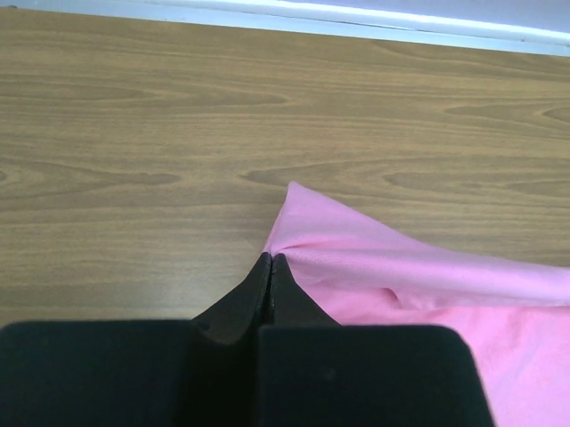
Question: Figure out whether pixel (99, 277) or pixel (508, 131) is nearer the camera. Tell me briefly.
Answer: It's pixel (99, 277).

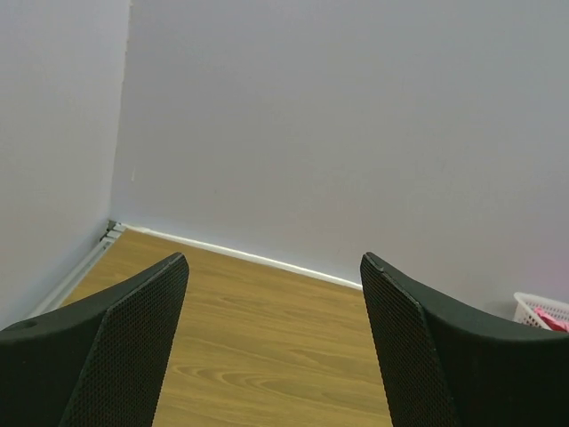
Question: Figure out whether pixel (217, 106) or pixel (149, 382) is nearer the camera. Tell me briefly.
Answer: It's pixel (149, 382).

